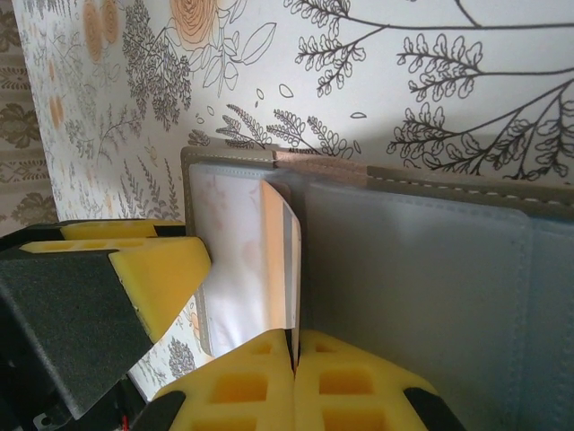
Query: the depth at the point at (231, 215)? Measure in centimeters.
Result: 13.2 cm.
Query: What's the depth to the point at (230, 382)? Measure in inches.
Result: 2.7 in.
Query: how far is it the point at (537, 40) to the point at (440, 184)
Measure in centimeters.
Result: 3.1 cm.
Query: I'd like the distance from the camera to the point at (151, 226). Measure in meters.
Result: 0.163 m.
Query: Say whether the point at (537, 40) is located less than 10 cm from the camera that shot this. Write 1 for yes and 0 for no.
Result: 1
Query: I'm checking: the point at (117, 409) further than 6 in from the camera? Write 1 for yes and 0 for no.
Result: 1
